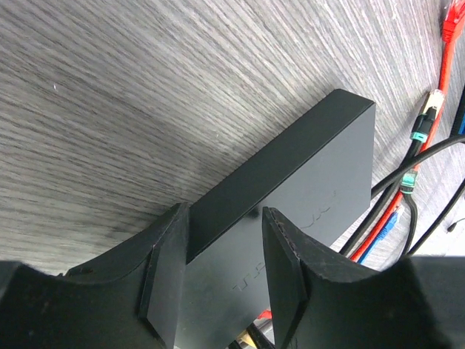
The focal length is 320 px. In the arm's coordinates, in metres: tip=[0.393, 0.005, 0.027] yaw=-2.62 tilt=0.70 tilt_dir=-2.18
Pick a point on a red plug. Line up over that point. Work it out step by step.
Red plug: at (457, 24)
Going straight down, the gripper lands at: (223, 211)
Error right in the image ≈ 0.212 m
Error up in the image ≈ 0.059 m
Image right, in the arm's axes = (cos(yaw), sin(yaw)) = (cos(-2.62), sin(-2.62)) = (-0.867, -0.498)
Image up, in the arm's axes = (-sin(yaw), cos(yaw)) = (0.498, -0.867)
Move = error right × image right + error up × image up = 0.212 × (-0.867, -0.498) + 0.059 × (0.498, -0.867) = (-0.154, -0.157) m
New position = tip + move = (0.393, 0.005) + (-0.154, -0.157) = (0.239, -0.152) m
Distance to move = √((-0.154)² + (-0.157)²) = 0.220 m
Lined up already (within 0.02 m)? 0.220 ≥ 0.02, so no
